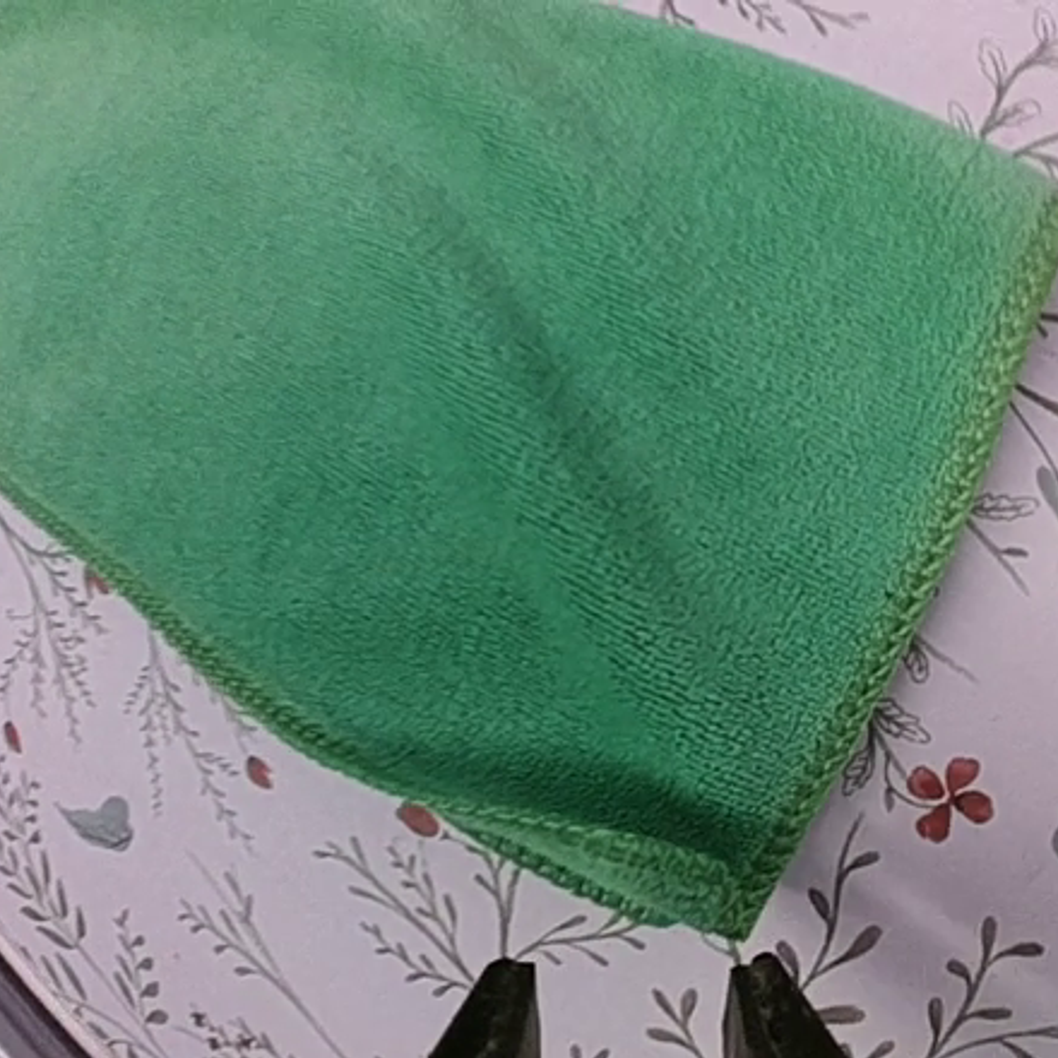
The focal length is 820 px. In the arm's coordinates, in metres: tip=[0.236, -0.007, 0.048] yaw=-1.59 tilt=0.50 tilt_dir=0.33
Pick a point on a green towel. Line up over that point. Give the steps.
Green towel: pixel (513, 373)
Going straight down, the gripper lands at: (672, 891)
Offset right in the picture ≈ -0.025 m
Offset up in the picture ≈ 0.088 m
Picture right, in the arm's axes = (cos(yaw), sin(yaw)) = (cos(-1.59), sin(-1.59)) = (-0.019, -1.000)
Picture up, in the arm's axes = (-sin(yaw), cos(yaw)) = (1.000, -0.019)
Move = offset right × picture right + offset up × picture up = -0.025 × (-0.019, -1.000) + 0.088 × (1.000, -0.019) = (0.088, 0.023) m
Target = tip + move = (0.236, -0.007) + (0.088, 0.023) = (0.324, 0.016) m
Length of the move = √(0.088² + 0.023²) = 0.091 m
Lined up already (within 0.02 m)? 0.091 ≥ 0.02, so no
